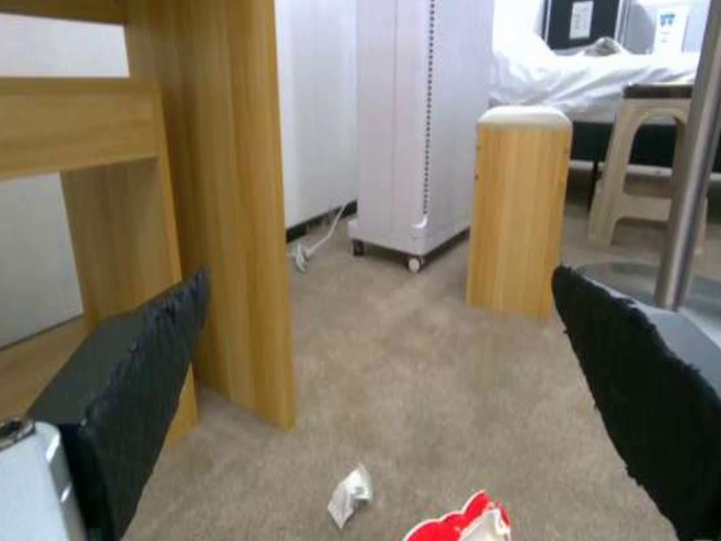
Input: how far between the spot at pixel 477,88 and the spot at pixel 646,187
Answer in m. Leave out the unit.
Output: 0.711
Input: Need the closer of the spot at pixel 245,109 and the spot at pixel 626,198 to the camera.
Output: spot at pixel 245,109
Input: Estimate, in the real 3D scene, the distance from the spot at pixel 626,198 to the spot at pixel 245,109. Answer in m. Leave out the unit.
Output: 1.467
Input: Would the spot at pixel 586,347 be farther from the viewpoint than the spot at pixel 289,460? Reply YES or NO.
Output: NO
